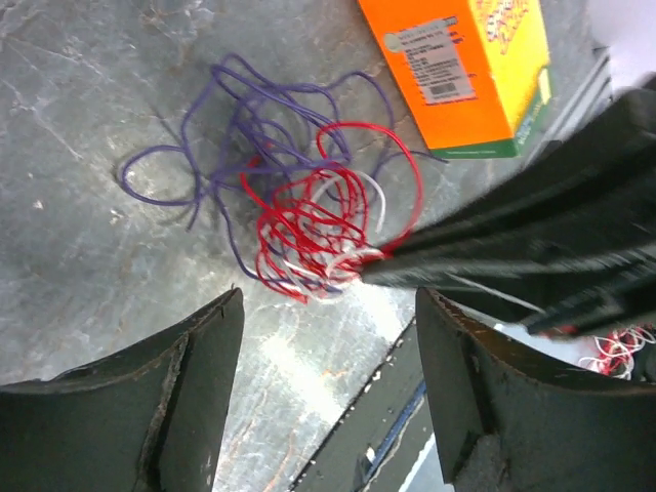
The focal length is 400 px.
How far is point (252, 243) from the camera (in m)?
0.211
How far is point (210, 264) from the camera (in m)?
0.197
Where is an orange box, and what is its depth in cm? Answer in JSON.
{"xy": [467, 60], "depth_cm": 22.1}
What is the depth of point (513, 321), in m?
0.191
